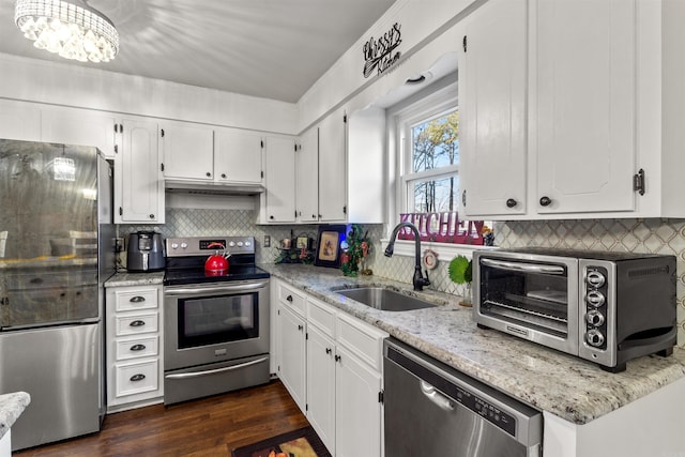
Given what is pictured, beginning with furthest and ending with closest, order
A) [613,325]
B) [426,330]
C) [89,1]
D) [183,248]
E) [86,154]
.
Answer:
[183,248], [86,154], [89,1], [426,330], [613,325]

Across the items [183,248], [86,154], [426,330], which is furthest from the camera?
[183,248]

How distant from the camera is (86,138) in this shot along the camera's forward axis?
266 cm

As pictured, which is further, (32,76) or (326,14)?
(32,76)

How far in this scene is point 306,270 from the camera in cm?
300

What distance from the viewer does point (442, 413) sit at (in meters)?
1.10

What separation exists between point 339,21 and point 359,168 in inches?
36.3

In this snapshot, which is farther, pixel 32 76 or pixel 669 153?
pixel 32 76

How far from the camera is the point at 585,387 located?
2.77 ft

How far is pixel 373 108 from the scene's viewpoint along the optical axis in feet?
8.32

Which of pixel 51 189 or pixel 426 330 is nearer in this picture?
pixel 426 330

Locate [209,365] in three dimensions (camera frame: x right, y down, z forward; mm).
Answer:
(-1024, 1053, 2656)

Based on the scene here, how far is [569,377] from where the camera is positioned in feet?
2.96

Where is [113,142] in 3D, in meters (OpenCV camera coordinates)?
(-1.81, -0.68, 2.74)

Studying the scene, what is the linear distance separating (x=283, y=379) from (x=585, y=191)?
248 cm

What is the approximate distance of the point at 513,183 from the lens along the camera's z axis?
4.08 feet

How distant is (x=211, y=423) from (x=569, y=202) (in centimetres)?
245

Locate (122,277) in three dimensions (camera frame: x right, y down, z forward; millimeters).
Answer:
(-1642, 368, 2580)

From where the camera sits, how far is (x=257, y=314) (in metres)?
2.83

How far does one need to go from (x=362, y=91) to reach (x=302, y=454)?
2009 mm

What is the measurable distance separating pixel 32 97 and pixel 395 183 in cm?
269

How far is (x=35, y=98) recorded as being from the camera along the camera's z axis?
2.49 meters

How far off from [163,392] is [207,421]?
0.48 metres
